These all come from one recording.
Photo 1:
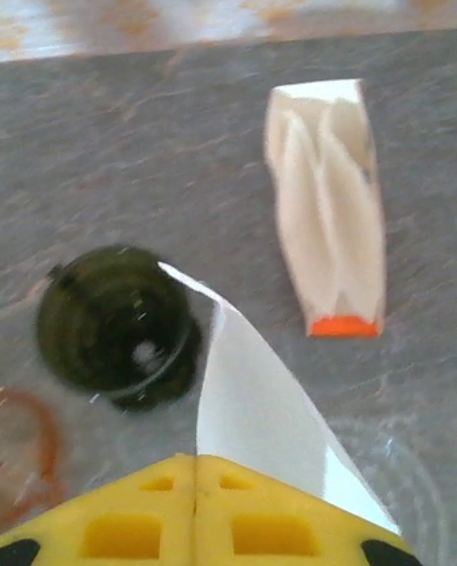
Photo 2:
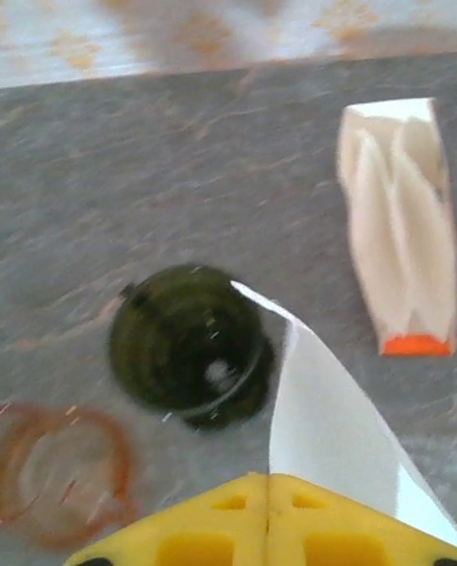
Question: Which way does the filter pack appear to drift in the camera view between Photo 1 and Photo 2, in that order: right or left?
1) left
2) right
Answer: 2

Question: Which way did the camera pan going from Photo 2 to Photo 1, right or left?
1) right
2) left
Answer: 1

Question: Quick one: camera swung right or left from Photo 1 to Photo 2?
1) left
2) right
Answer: 1

